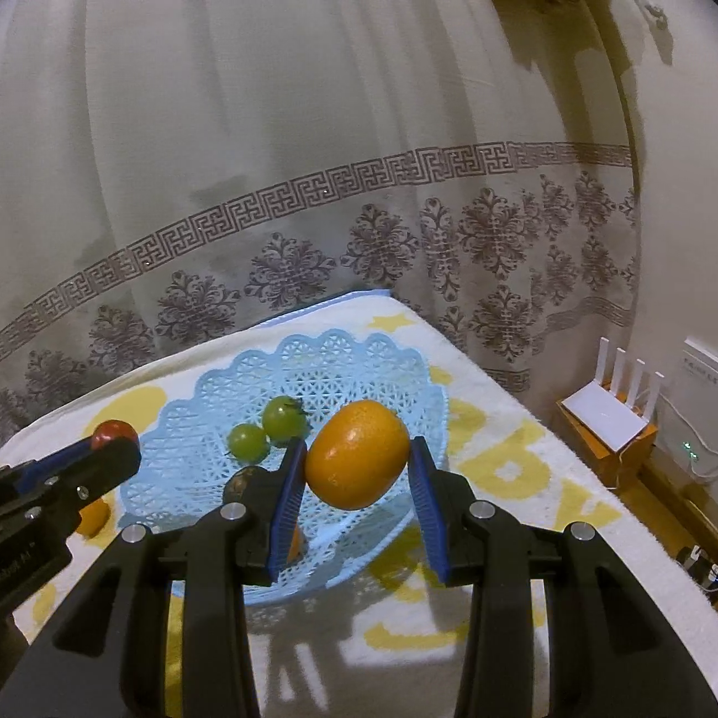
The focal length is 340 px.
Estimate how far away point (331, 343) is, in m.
0.267
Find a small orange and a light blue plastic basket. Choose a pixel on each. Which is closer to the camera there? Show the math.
Small orange: pixel (357, 457), depth ≈ 10.6 cm
Light blue plastic basket: pixel (332, 370), depth ≈ 26.8 cm
Comparison: 10.6 < 26.8
Closer: small orange
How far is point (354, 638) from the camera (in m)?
0.122
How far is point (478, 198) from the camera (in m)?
0.444
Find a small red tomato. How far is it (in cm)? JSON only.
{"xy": [111, 429], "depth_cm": 12.7}
